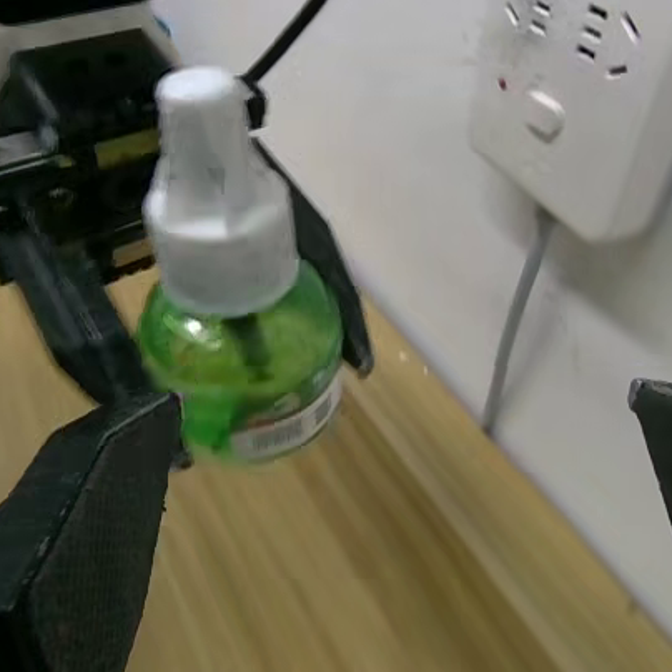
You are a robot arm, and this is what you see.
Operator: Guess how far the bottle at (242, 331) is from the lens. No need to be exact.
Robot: 12 cm
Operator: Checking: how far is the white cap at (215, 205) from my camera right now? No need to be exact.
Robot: 11 cm
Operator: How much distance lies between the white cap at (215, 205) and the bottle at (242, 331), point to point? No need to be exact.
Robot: 3 cm
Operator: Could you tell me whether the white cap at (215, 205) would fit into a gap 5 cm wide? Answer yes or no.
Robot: yes
